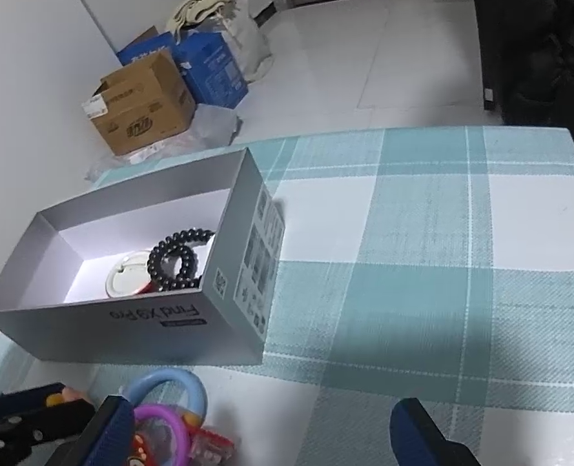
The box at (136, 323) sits 0.170 metres from the camera.
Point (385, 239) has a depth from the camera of 0.218 metres.
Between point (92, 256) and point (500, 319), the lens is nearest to point (500, 319).
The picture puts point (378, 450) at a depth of 0.139 metres.
